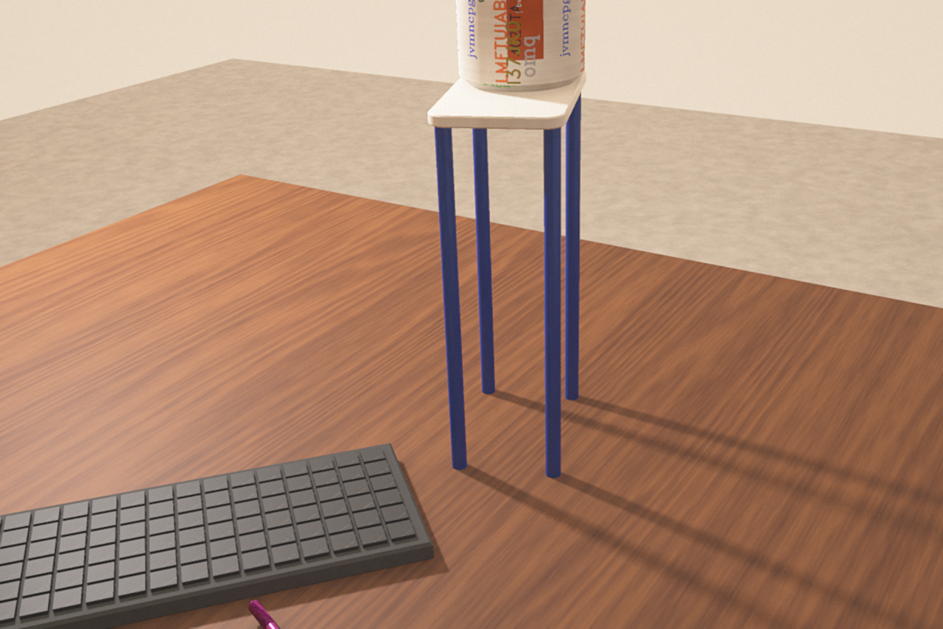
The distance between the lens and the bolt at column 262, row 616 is 616 mm.
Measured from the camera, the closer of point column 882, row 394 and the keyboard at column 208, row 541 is the keyboard at column 208, row 541.
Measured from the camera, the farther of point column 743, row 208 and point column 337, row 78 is point column 337, row 78.
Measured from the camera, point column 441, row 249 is 698 mm away.
